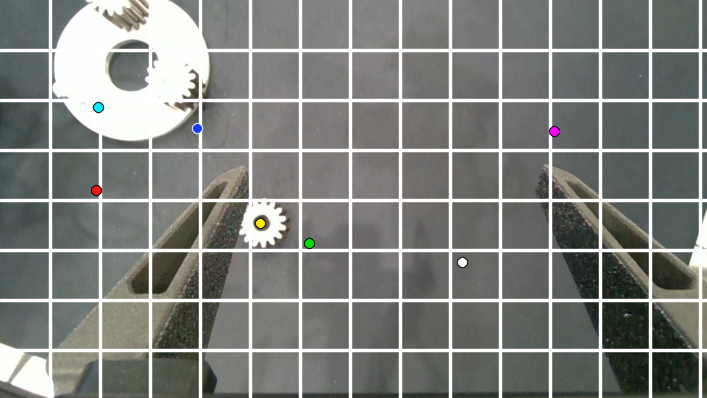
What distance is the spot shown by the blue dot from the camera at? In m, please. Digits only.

0.353

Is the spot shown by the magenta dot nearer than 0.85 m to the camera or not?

yes

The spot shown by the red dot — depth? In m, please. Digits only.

0.350

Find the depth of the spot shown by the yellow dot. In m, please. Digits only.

0.340

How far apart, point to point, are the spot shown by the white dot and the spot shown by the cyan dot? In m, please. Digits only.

0.364

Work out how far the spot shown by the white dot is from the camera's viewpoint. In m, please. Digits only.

0.351

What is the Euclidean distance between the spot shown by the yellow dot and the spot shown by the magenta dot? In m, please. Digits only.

0.288

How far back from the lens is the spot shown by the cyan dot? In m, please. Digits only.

0.347

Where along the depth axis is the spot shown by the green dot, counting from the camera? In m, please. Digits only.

0.350

